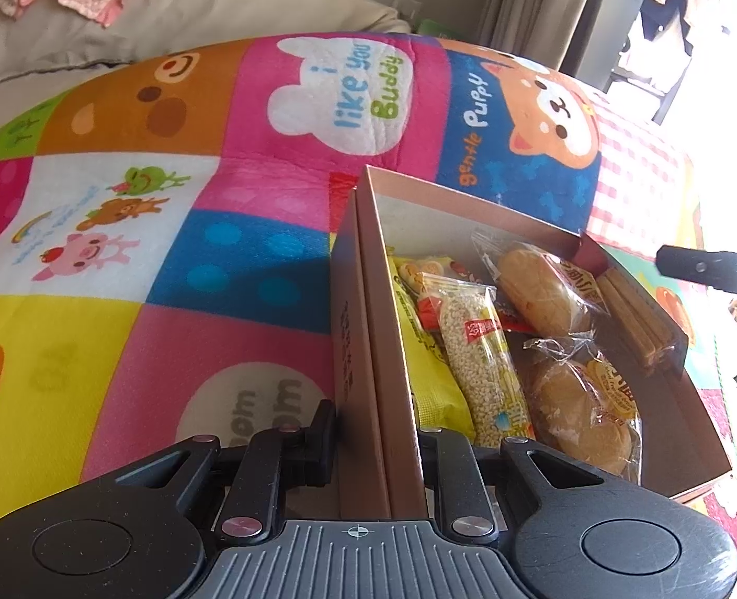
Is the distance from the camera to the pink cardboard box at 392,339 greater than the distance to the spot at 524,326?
no

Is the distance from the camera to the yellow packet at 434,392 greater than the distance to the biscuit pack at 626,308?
no

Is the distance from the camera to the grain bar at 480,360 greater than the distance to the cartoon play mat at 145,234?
no

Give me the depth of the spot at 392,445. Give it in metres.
0.097 m from the camera.

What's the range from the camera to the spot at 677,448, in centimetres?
The spot at 677,448 sits about 15.1 cm away.

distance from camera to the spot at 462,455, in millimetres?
It's about 83 mm away.

